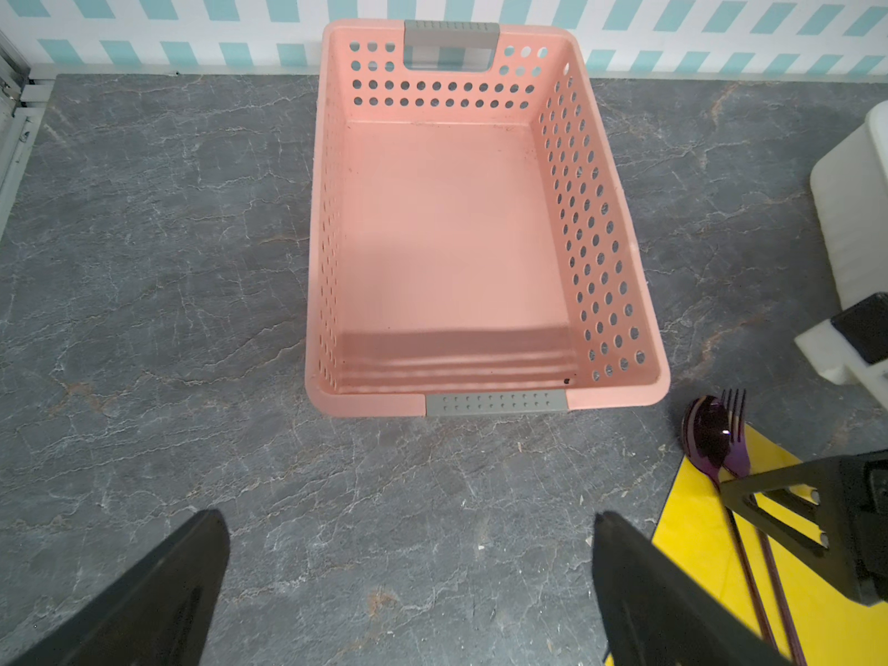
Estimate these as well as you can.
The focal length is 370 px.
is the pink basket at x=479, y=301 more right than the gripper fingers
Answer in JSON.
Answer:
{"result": true}
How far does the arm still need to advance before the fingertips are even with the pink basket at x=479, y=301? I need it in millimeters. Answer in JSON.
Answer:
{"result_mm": 226}
